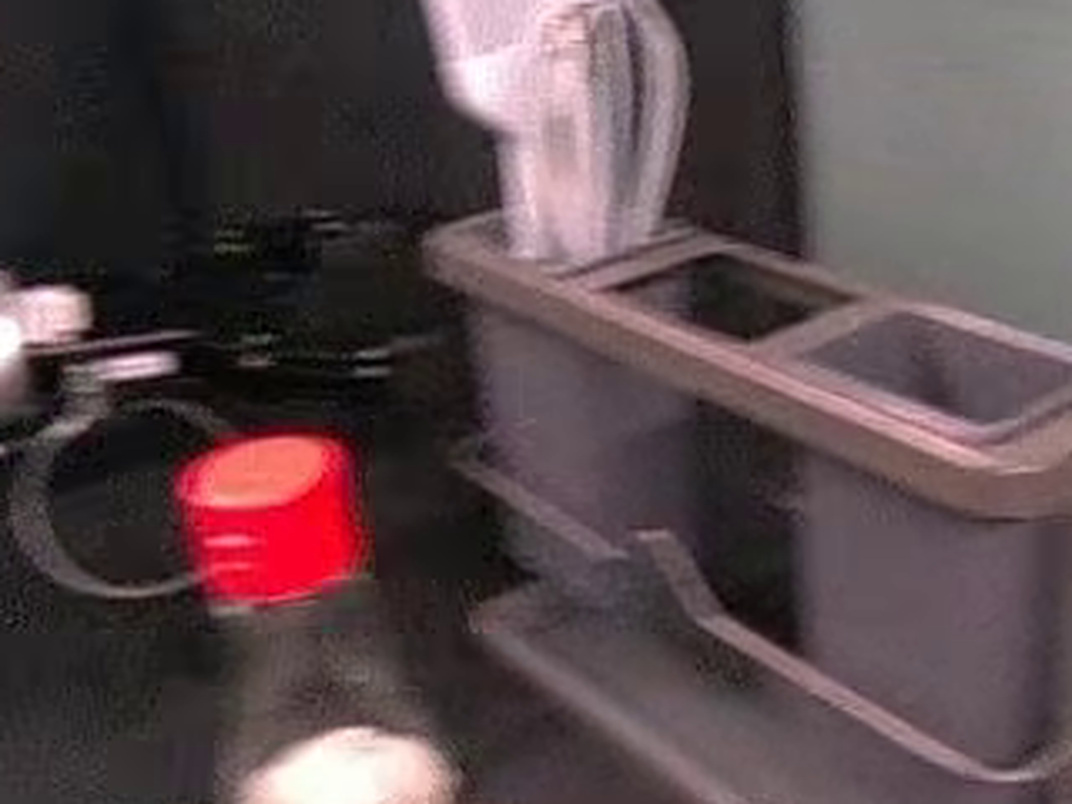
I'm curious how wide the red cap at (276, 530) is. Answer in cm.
I'd say 3.2 cm.
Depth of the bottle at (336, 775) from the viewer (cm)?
Roughly 26.6 cm from the viewpoint.
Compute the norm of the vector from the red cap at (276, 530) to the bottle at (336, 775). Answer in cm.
The distance is about 5.3 cm.
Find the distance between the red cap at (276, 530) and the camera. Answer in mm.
It's 253 mm away.
